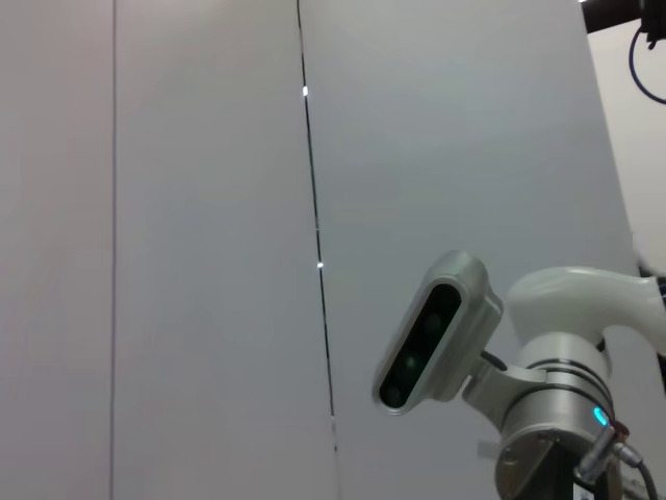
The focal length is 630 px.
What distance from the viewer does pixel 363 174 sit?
2.988 ft

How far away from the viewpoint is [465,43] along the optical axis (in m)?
0.892

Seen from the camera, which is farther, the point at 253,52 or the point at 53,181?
the point at 253,52

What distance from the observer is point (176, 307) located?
1.982 ft

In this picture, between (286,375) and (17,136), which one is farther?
(286,375)

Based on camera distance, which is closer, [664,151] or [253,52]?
[253,52]

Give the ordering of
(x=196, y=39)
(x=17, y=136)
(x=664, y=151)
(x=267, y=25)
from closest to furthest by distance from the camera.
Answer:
1. (x=17, y=136)
2. (x=196, y=39)
3. (x=267, y=25)
4. (x=664, y=151)

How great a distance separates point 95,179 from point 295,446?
400mm

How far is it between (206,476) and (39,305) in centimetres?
24.1

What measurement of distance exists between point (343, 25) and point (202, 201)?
0.451m

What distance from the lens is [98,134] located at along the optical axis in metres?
0.552

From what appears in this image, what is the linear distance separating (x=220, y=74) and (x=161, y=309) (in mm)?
317

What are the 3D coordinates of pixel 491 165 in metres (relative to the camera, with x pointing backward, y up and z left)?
(-0.843, 0.116, -0.220)

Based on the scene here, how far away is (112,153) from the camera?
56.5 centimetres

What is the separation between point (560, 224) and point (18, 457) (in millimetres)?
644

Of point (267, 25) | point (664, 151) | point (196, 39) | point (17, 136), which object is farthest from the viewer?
point (664, 151)

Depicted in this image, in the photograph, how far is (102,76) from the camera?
1.871 feet

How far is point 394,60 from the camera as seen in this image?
0.929 metres

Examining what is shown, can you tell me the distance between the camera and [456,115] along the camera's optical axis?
0.875 metres

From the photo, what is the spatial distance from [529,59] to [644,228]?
1.907m

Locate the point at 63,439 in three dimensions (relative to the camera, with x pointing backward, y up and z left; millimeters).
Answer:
(-465, -135, 190)

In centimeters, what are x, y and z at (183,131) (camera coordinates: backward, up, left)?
(-66.6, 12.7, 14.9)

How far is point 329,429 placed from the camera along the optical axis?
848 millimetres
